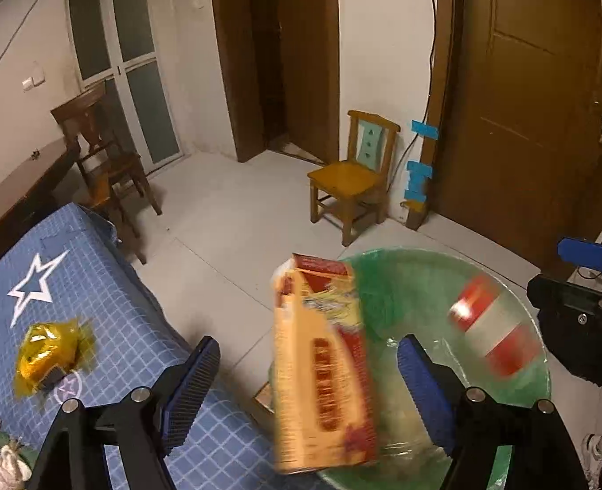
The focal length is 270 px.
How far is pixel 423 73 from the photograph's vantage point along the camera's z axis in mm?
774

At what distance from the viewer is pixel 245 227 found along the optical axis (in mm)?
1320

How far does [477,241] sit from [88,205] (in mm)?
1863

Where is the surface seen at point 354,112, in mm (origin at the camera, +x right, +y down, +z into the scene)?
(224, -574, 1057)

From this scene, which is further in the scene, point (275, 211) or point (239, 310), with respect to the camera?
point (275, 211)

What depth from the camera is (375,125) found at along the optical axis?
1013 millimetres

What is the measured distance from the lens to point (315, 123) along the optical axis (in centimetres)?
166.7

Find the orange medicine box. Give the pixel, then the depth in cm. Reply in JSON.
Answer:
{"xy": [322, 376], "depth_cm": 14.1}

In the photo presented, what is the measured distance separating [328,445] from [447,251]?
1206mm

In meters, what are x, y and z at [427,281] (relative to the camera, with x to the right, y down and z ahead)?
(0.128, 0.036, 0.253)

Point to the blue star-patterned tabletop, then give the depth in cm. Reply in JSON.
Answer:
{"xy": [101, 300], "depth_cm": 21.6}

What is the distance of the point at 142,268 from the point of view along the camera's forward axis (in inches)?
45.89

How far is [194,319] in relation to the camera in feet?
3.141

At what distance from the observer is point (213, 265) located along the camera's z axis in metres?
1.156

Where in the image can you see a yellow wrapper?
[49,354]

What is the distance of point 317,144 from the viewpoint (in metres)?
1.770

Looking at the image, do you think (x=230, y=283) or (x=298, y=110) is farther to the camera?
(x=298, y=110)

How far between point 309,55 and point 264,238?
3.730ft

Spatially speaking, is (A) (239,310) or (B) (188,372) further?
(A) (239,310)

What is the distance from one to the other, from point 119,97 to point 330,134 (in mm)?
1541
